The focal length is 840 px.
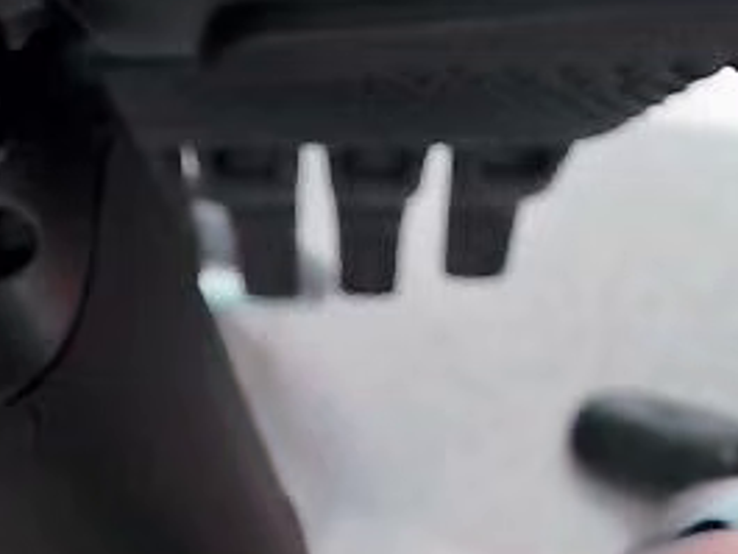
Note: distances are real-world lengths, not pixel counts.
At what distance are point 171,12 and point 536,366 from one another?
1.884 feet

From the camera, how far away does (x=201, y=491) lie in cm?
6.9

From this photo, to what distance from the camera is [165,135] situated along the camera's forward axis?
84mm

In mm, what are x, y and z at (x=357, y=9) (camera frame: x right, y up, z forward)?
(-1, 19, 66)

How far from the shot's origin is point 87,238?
0.202 ft

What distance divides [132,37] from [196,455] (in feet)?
0.111

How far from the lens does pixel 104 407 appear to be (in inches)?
2.42

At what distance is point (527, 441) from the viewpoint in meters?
0.608

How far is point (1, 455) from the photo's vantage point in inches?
2.29

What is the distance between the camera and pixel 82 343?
6.0cm

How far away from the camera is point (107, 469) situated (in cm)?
6.2

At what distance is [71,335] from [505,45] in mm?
40

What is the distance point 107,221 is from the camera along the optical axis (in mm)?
64

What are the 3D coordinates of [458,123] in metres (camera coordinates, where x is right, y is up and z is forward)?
(0.008, 0.014, 0.085)

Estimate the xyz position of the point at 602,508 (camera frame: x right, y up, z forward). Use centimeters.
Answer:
(16.2, -16.2, 59.1)

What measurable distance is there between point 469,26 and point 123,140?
27mm

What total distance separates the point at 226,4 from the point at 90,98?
0.013 m
